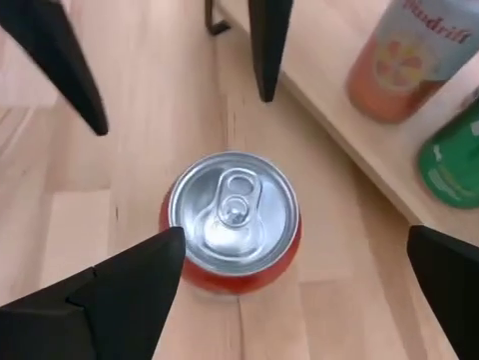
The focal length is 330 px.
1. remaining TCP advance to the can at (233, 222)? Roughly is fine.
0.02 m
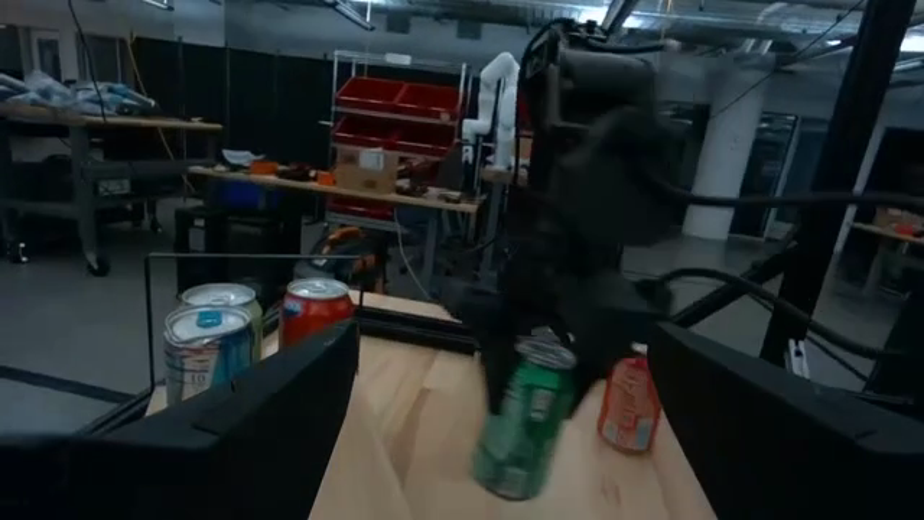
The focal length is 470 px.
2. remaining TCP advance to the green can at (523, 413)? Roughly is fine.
0.20 m
